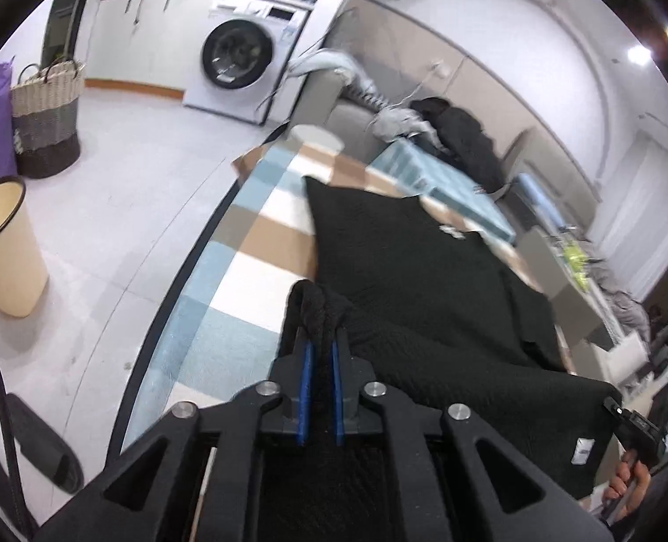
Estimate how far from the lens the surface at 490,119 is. Roughly 7.0 ft.
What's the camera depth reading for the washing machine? Roughly 4.3 ft.
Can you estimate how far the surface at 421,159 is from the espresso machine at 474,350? Not in frame.
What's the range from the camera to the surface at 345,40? Roughly 4.4 ft.
